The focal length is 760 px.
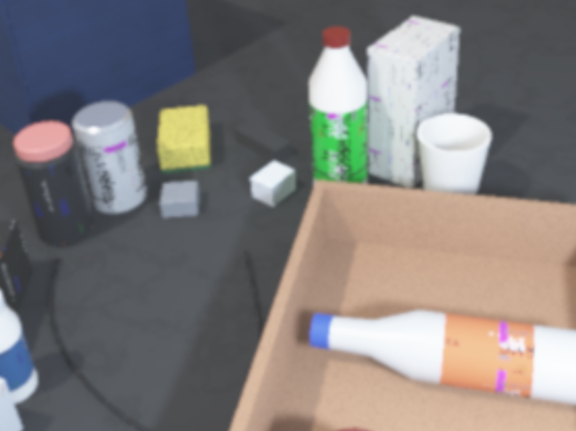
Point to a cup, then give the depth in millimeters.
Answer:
(446, 163), 831 millimeters

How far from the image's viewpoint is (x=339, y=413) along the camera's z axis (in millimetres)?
683

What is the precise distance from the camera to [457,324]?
26.41 inches

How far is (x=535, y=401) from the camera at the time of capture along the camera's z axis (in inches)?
26.77

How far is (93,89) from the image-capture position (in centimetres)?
105.7

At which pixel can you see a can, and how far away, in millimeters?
(110, 157), 866 millimeters

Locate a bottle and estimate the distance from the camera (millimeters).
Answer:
(339, 112), 837 millimeters

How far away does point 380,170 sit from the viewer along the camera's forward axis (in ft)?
3.08

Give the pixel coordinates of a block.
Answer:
[180,199]

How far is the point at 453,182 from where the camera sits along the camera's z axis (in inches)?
33.43

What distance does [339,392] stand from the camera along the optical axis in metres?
0.70

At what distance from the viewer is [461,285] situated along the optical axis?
0.79 metres
